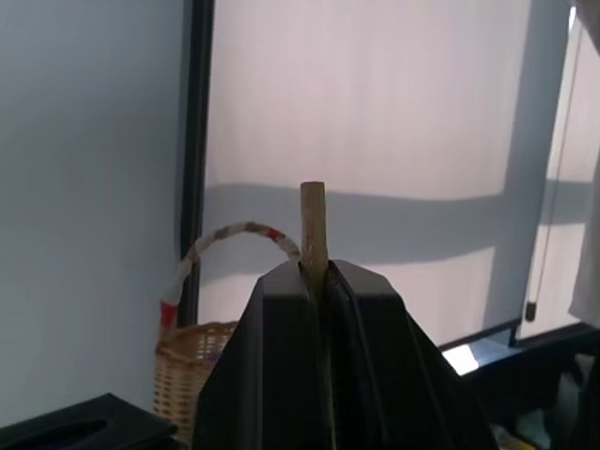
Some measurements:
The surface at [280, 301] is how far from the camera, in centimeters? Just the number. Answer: 7.4
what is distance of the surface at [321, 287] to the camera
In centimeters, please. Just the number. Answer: 9.2
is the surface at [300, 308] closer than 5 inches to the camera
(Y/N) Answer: Y
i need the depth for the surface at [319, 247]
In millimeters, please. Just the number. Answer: 96
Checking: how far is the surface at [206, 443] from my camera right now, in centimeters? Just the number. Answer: 6.0
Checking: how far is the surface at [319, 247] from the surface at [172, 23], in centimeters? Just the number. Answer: 79.5
